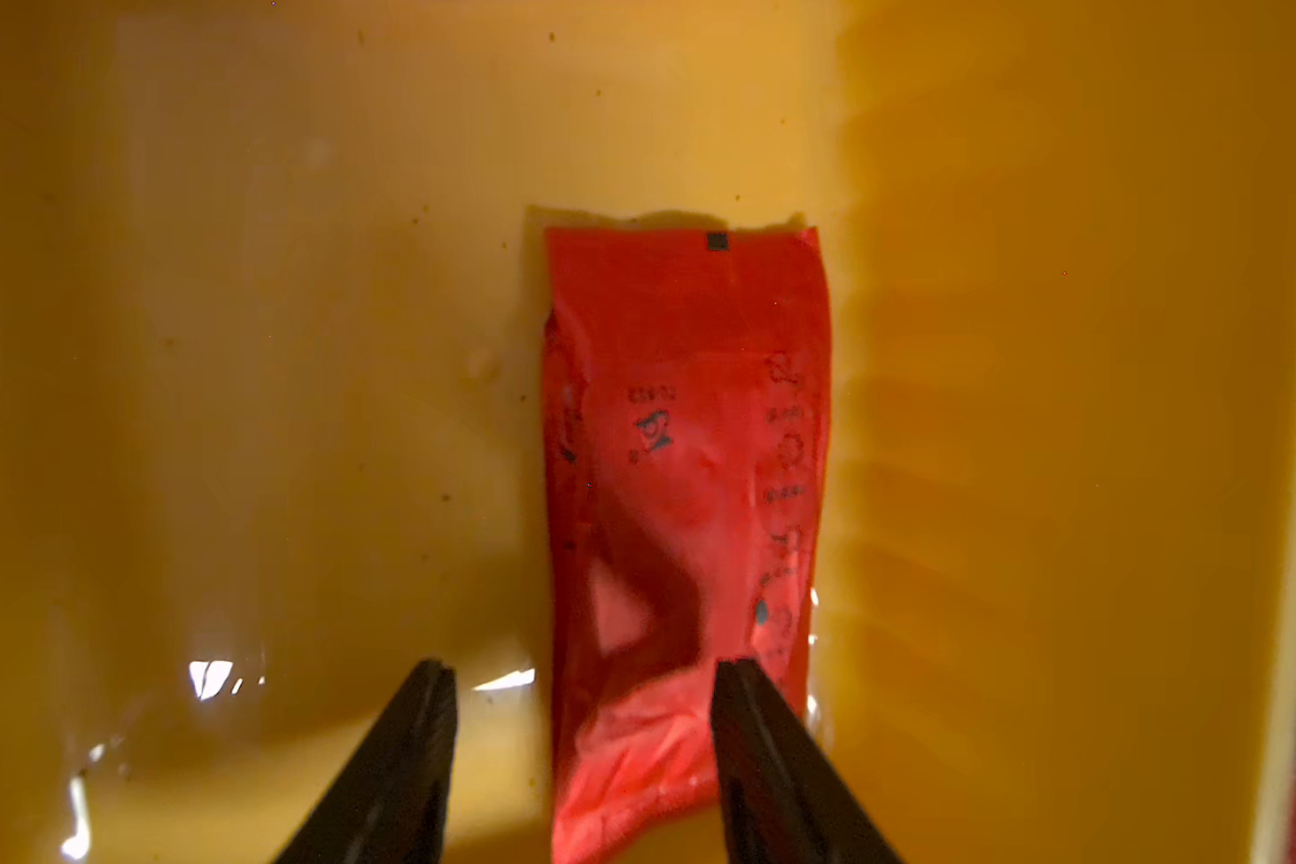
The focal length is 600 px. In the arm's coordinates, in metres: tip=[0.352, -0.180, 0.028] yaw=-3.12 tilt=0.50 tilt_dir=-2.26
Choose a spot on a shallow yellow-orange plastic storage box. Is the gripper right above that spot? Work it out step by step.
Shallow yellow-orange plastic storage box: at (152, 199)
Where the gripper would land: (589, 682)
Gap right in the picture ≈ -0.057 m
Gap up in the picture ≈ 0.070 m
Picture right, in the arm's axes = (cos(yaw), sin(yaw)) = (cos(-3.12), sin(-3.12)) = (-1.000, -0.022)
Picture up, in the arm's axes = (-sin(yaw), cos(yaw)) = (0.022, -1.000)
Move = gap right * picture right + gap up * picture up = -0.057 * (-1.000, -0.022) + 0.070 * (0.022, -1.000) = (0.059, -0.069) m
New position = tip + move = (0.352, -0.180) + (0.059, -0.069) = (0.411, -0.249) m
Distance to move = sqrt(0.059^2 + (-0.069)^2) = 0.091 m
Lined up (within 0.02 m)? 0.091 >= 0.02, so no
